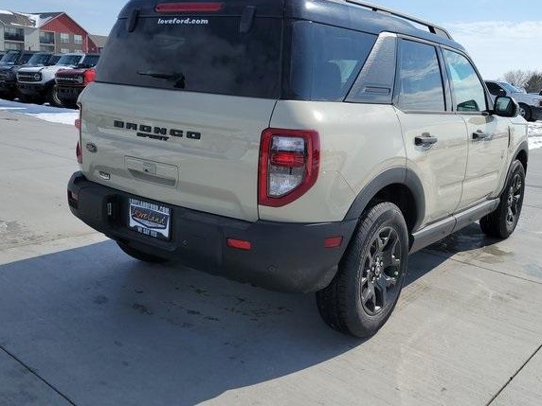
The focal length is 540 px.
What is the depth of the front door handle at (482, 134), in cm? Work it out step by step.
Opposite edges: (472, 138), (491, 135)
Actual size ≈ 15.1 cm
Apparent size = √((491 − 472)² + (138 − 135)²) = 19 px
Distance from the camera = focal length × actual size / apparent size = 540 × 15.1 / 19 = 429.2 cm
